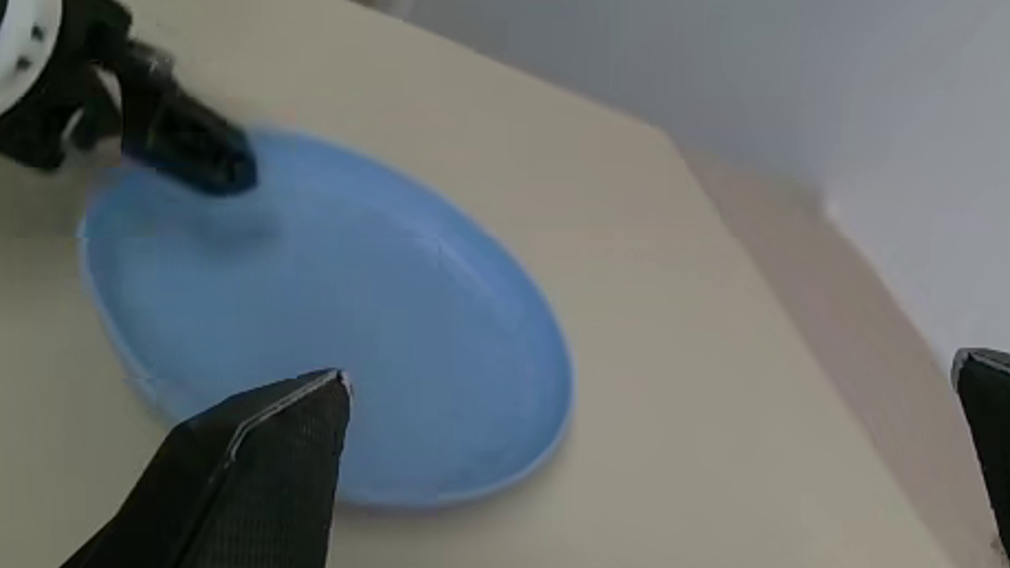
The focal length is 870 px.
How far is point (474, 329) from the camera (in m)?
0.396
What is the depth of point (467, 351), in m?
0.383
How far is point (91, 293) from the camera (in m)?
0.279
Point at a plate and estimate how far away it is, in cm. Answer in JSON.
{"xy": [458, 337], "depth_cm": 38.7}
